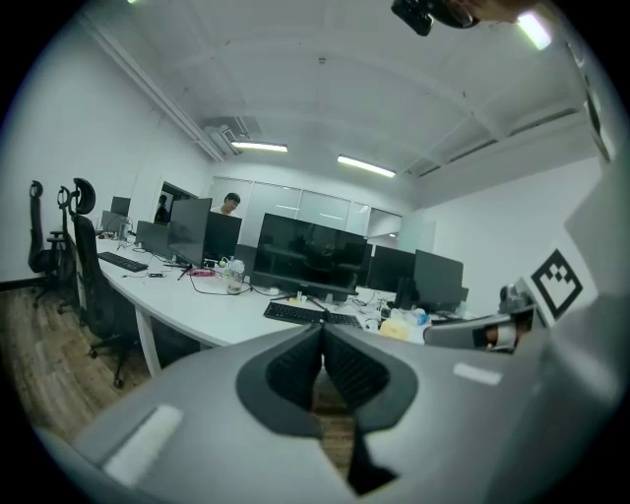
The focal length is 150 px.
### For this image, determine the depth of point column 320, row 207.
About 338.7 cm

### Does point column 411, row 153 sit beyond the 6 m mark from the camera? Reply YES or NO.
NO

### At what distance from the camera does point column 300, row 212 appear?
About 336.3 cm

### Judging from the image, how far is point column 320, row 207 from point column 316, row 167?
About 100.3 cm

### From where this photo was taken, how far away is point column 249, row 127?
About 264.4 cm

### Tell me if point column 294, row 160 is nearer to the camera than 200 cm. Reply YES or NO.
NO

